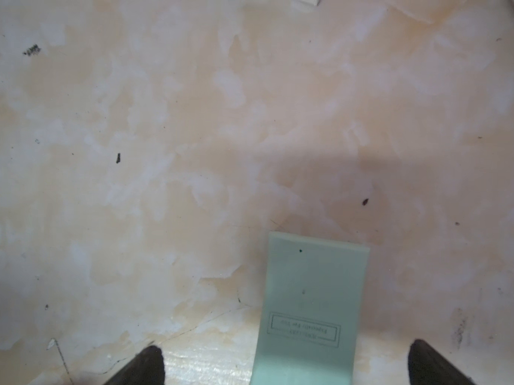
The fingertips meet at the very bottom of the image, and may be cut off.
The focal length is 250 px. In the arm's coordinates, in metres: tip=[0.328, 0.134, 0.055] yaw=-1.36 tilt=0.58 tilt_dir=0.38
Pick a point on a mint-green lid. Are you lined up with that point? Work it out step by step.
Mint-green lid: at (309, 322)
Spot straight below the gripper: (294, 332)
Offset right in the image ≈ 0.008 m
Offset up in the image ≈ 0.004 m
Image right, in the arm's axes = (cos(yaw), sin(yaw)) = (cos(-1.36), sin(-1.36)) = (0.209, -0.978)
Image up, in the arm's axes = (-sin(yaw), cos(yaw)) = (0.978, 0.209)
Move = offset right × image right + offset up × image up = 0.008 × (0.209, -0.978) + 0.004 × (0.978, 0.209) = (0.006, -0.007) m
Goal = tip + move = (0.328, 0.134) + (0.006, -0.007) = (0.334, 0.127) m
Distance to move = √(0.006² + (-0.007)²) = 0.009 m
Lined up (within 0.02 m)? 0.009 < 0.02, so yes
